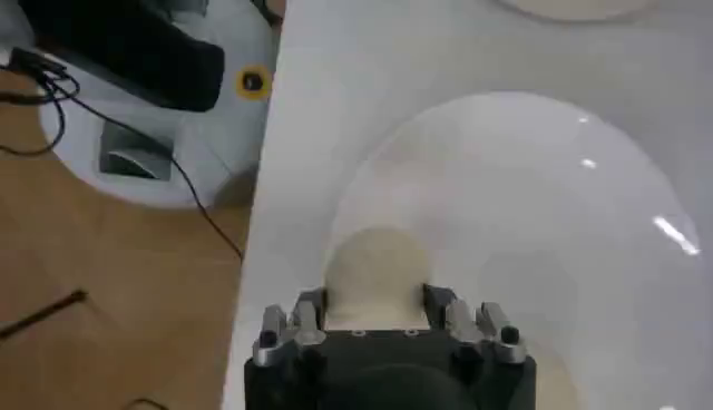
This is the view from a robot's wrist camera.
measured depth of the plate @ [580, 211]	31.4 centimeters
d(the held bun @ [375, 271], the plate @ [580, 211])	22.2 centimeters
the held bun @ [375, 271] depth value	19.5 centimeters
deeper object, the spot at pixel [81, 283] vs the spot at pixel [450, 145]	the spot at pixel [81, 283]
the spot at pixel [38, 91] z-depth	106.2 centimeters
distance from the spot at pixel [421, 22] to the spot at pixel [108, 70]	61.9 centimeters
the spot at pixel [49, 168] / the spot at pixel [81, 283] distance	35.3 centimeters
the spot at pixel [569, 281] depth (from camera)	30.9 centimeters
